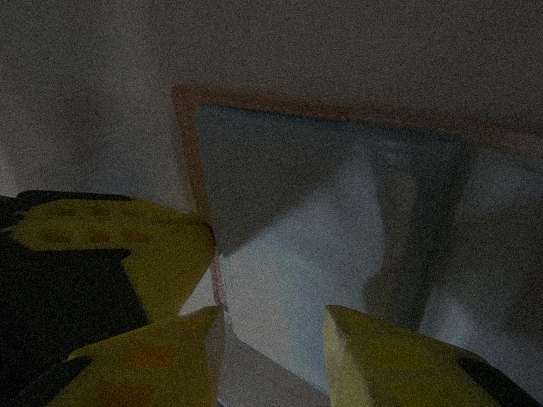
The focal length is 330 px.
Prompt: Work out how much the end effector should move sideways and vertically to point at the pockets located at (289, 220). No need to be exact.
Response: Slide 0 inches to the right and 1 inch up.

